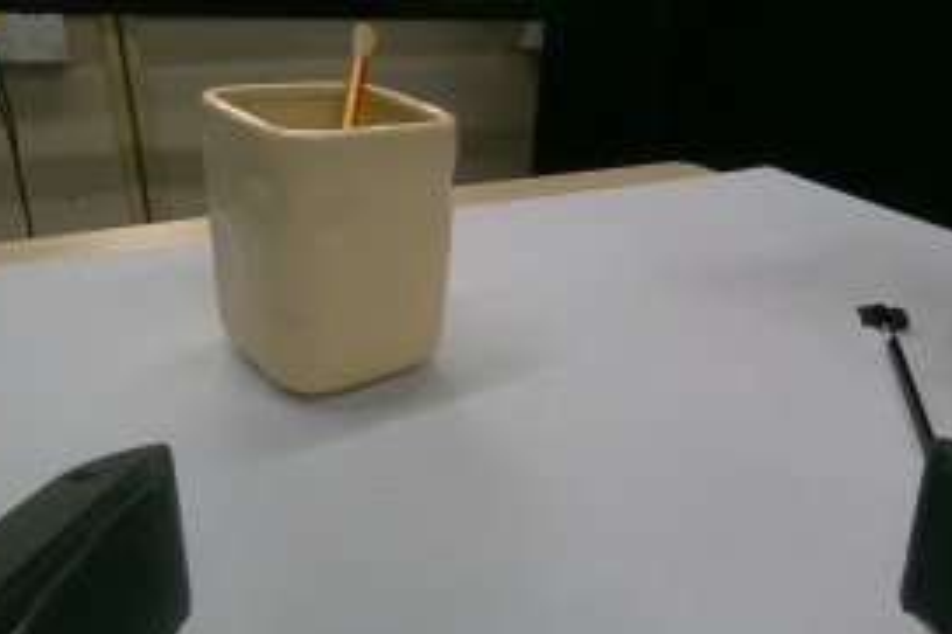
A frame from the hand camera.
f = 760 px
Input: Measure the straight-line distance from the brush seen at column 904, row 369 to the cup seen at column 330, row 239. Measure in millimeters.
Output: I get 293 mm.
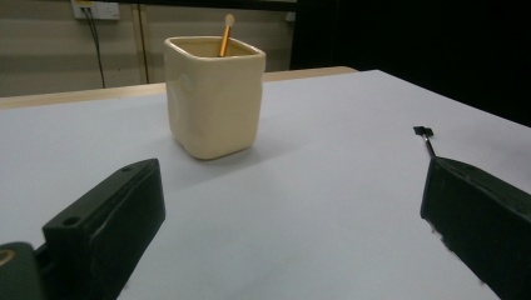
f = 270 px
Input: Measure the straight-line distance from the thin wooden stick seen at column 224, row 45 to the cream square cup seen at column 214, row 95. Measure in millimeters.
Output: I get 85 mm.
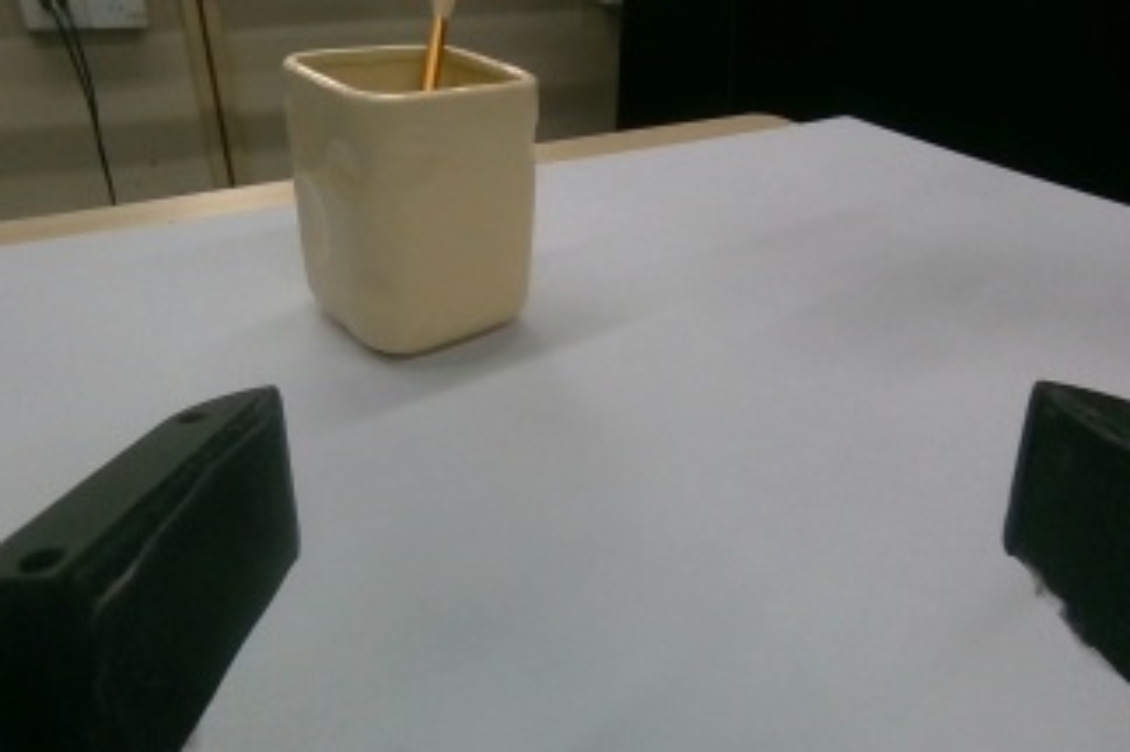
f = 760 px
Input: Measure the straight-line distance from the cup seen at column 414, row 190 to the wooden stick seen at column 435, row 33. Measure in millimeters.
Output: I get 99 mm.
